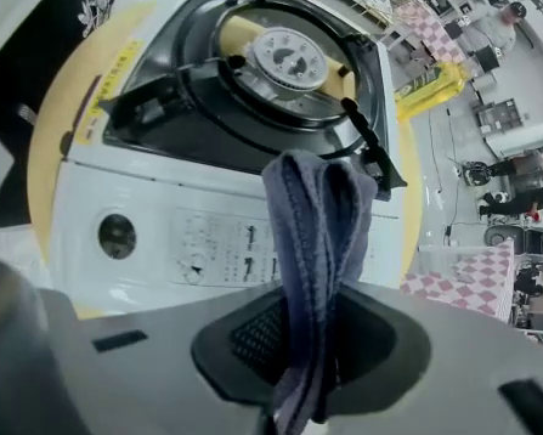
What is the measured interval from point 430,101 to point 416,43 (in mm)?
3135

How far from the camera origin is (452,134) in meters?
1.772

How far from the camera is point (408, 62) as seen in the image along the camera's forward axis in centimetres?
148.5

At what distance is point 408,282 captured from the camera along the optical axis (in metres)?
0.835

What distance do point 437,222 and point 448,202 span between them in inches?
18.17

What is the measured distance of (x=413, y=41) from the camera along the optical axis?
1.360 meters

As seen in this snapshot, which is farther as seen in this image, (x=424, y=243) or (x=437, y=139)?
(x=437, y=139)

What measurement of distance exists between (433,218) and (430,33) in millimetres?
1823

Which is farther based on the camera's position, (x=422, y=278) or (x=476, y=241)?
(x=476, y=241)

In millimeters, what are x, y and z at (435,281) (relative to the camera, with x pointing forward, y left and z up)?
(730, -850, -388)

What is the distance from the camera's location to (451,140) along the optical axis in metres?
1.731

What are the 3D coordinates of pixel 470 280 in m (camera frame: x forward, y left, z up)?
(0.583, -0.972, -0.377)

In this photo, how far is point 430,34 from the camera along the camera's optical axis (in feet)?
2.221

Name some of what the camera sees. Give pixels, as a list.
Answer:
- cloth [314, 233]

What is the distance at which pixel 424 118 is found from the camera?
58.92 inches

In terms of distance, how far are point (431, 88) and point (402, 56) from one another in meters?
2.759

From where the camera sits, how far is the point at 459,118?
1.988 m

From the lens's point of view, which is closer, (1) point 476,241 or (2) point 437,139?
(2) point 437,139
